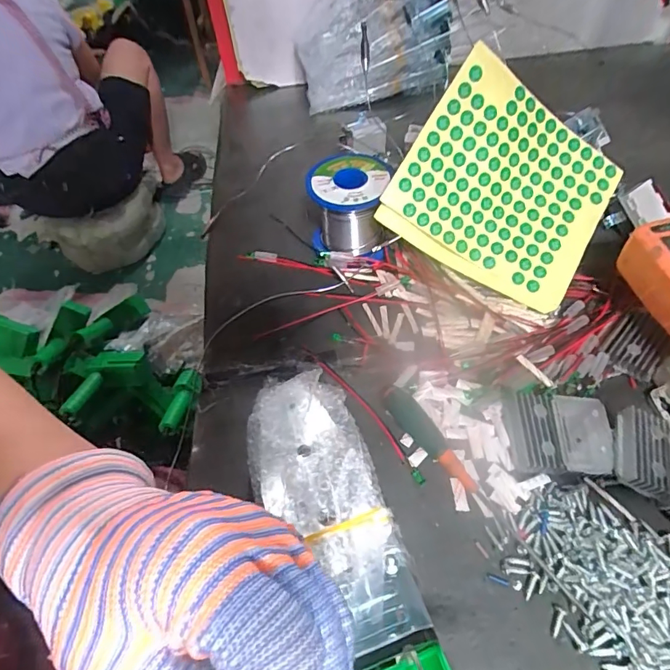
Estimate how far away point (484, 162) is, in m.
0.326
